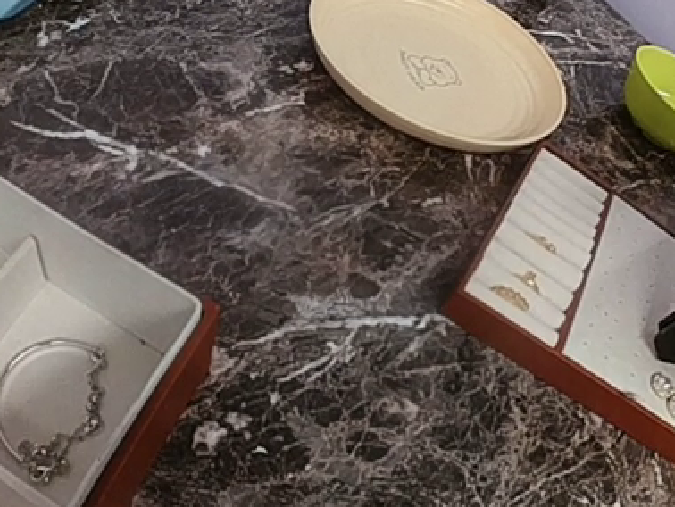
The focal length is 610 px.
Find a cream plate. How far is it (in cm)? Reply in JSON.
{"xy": [424, 54], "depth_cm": 45.2}
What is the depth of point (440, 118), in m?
0.408
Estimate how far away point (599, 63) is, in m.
0.567
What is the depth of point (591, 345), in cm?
31.1
